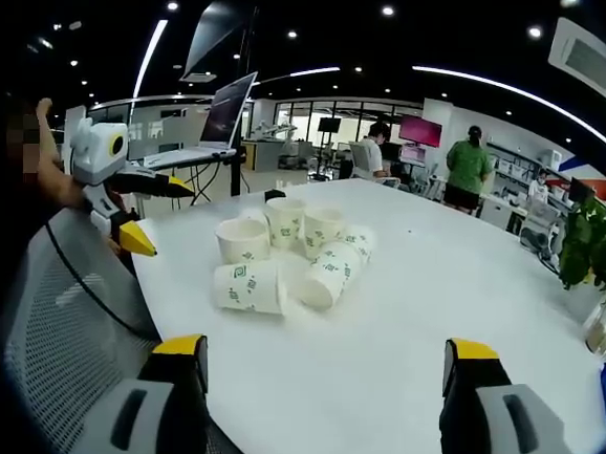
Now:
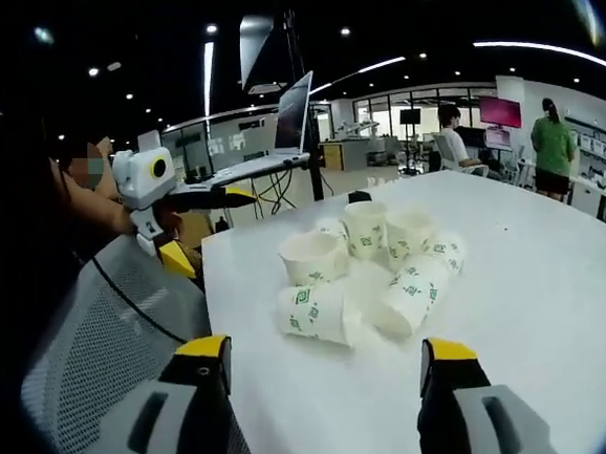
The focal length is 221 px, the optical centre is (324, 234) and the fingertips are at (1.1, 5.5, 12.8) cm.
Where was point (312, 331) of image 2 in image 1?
[249, 302]
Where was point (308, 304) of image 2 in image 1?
[246, 277]
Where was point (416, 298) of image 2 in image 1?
[334, 274]
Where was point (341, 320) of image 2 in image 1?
[276, 291]
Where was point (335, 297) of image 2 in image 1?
[270, 271]
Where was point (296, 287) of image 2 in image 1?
[230, 265]
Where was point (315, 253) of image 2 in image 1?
[247, 235]
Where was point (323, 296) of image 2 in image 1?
[259, 270]
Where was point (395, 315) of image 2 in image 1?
[320, 288]
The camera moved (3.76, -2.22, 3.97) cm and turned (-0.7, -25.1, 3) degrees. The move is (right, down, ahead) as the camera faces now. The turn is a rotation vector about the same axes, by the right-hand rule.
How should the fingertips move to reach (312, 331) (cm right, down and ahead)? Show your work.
Same point in image 1: (249, 302)
Lens distortion: too large to triangulate
Depth by eye ≈ 20.8 cm
Right of the camera ≈ -1.2 cm
Down from the camera ≈ 9.9 cm
Offset = (right, down, depth) − fingertips = (-1.2, 9.9, 20.8) − (1.1, 5.5, 12.8) = (-2.3, 4.4, 8.0) cm
Between the fingers? no
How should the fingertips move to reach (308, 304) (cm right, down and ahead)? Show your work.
Same point in image 1: (246, 277)
Lens distortion: too large to triangulate
Depth by eye ≈ 21.0 cm
Right of the camera ≈ -1.6 cm
Down from the camera ≈ 6.9 cm
Offset = (right, down, depth) − fingertips = (-1.6, 6.9, 21.0) − (1.1, 5.5, 12.8) = (-2.7, 1.4, 8.2) cm
Between the fingers? no
